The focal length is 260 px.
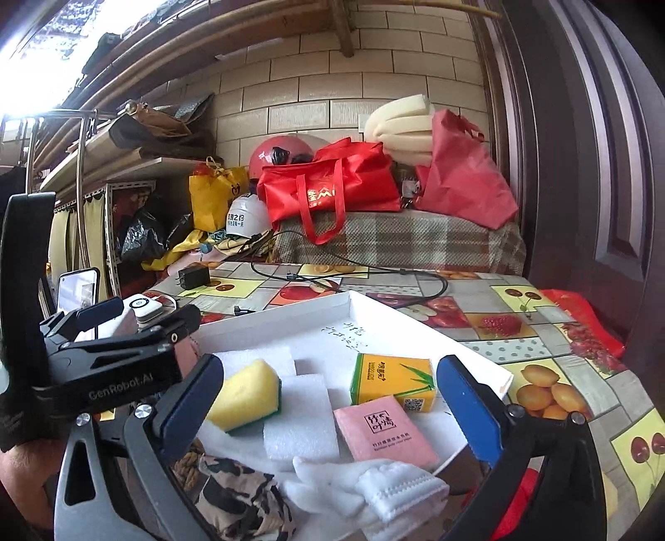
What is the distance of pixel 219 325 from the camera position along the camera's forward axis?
0.275 meters

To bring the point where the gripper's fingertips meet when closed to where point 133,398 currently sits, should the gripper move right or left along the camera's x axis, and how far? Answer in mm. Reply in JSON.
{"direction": "left", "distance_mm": 88}

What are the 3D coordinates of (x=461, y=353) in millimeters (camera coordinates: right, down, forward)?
(131, 70, 223)

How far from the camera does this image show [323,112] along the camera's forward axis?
88.7 cm

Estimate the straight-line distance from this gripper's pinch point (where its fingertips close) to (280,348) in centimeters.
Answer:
14.2

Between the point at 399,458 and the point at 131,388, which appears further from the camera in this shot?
the point at 399,458

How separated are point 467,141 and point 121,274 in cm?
134.9

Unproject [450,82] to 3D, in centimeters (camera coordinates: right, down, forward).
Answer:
(50.5, -83.1, 73.6)

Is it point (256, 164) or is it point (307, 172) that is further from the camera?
point (256, 164)

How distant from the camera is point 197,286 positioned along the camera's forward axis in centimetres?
49.8

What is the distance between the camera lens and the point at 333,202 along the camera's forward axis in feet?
2.099

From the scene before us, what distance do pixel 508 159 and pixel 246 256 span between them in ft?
3.066

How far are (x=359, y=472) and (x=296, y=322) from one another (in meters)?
0.240

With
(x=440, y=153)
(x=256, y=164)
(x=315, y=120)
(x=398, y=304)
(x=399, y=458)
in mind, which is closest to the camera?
(x=399, y=458)

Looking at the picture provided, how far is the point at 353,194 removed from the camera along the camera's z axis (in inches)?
25.07

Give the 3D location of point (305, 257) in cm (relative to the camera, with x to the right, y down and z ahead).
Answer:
(-6.8, -7.2, 74.5)

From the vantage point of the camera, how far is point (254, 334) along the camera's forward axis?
0.298 meters

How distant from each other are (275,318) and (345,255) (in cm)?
43.3

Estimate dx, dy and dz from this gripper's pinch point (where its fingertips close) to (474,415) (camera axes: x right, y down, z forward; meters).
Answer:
(0.050, 0.011, -0.058)

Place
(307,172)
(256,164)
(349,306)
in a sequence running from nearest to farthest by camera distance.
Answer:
(349,306) → (307,172) → (256,164)

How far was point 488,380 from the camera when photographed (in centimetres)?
18.7

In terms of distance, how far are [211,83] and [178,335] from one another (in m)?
1.375

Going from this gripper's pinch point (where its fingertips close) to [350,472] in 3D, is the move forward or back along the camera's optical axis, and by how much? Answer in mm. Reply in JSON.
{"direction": "back", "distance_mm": 29}

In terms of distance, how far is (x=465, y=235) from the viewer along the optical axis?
0.596 metres

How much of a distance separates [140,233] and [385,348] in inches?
39.16

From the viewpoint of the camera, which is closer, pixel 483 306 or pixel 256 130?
pixel 483 306

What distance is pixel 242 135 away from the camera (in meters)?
0.967
